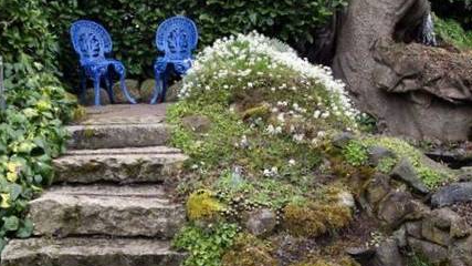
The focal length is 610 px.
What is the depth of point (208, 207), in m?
4.051
